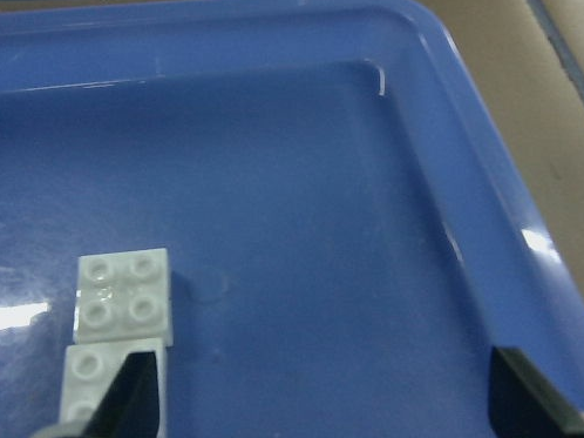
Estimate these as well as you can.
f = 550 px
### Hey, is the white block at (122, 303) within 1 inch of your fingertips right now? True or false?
false

